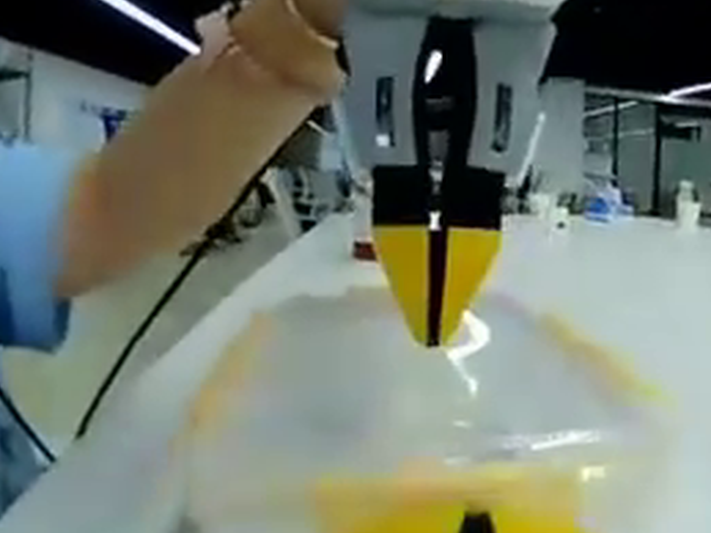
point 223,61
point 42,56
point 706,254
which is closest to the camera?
point 223,61

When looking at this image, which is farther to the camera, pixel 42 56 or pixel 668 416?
pixel 42 56

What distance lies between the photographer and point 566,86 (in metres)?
5.166

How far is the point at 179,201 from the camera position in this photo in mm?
341

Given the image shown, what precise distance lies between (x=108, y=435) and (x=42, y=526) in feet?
0.326

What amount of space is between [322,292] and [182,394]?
0.332 metres

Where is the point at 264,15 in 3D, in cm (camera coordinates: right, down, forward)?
(-4.9, -12.3, 26.7)

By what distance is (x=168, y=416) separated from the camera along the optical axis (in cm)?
34.2

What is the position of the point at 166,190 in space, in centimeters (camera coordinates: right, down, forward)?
(-11.6, -4.4, 33.6)

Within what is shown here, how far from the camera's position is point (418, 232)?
20.6cm

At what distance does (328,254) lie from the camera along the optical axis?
1.013 metres

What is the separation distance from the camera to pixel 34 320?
363 mm

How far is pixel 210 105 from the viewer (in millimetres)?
303

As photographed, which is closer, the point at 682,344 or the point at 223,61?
the point at 223,61

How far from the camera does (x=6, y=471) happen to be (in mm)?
296

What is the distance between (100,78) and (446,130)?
241.10 inches

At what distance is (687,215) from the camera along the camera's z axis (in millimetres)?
1492

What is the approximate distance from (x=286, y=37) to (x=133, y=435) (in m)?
0.234

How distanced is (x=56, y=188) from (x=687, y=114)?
18.215 feet

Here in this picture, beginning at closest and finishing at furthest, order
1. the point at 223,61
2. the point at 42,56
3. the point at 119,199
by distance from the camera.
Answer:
the point at 223,61 → the point at 119,199 → the point at 42,56

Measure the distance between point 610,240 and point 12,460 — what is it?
1.195 meters

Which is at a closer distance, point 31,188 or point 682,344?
point 31,188

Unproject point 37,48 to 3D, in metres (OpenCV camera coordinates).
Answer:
(-3.199, -2.033, 4.717)
